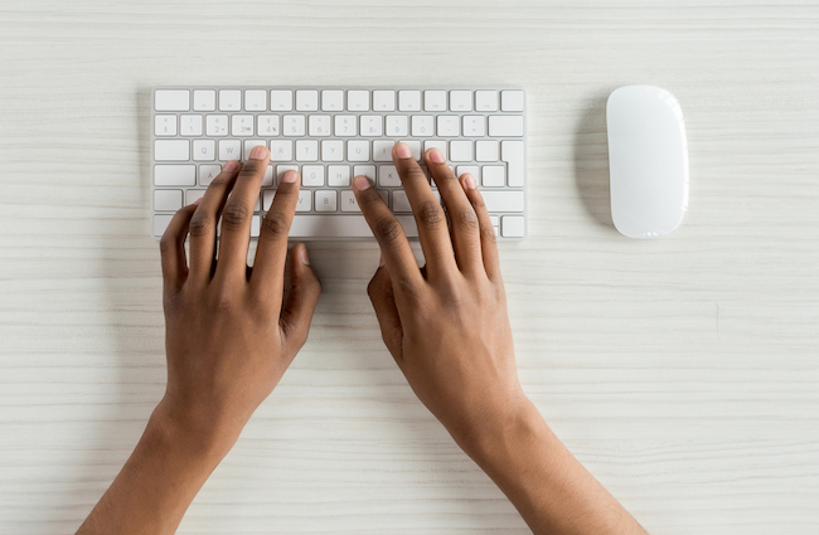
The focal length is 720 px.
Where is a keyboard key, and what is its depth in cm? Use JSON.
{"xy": [342, 225], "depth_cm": 53.5}
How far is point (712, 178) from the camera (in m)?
0.548
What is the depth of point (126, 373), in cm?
54.3
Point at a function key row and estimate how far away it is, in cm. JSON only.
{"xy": [338, 100], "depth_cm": 53.8}
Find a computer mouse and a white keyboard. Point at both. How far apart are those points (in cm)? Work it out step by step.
Computer mouse: at (647, 161), depth ≈ 52.9 cm
White keyboard: at (338, 147), depth ≈ 53.5 cm
Gap in the image plane ≈ 22.8 cm
Depth gap = 53.5 - 52.9 = 0.6 cm
Straight-line distance = sqrt(gap in the image plane^2 + depth gap^2) = sqrt(22.8^2 + 0.6^2) = 22.8 cm
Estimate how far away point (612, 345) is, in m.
0.542
